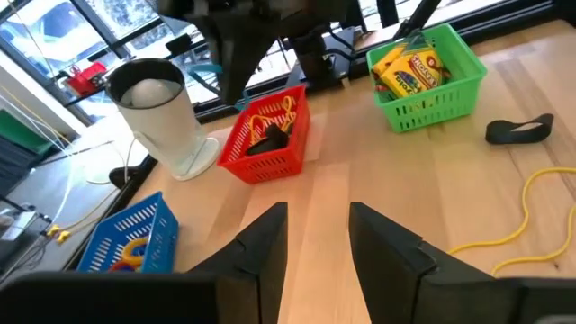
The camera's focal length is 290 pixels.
[INFO] distance from fingertips to the green basket at 445,103: 285 mm
[INFO] the blue basket at 160,221 left/right of gripper: Left
[INFO] jaw tip to the red basket at 274,165 distance: 275 mm
[INFO] TCP vertical move in camera frame for the blue basket at 160,221: Down
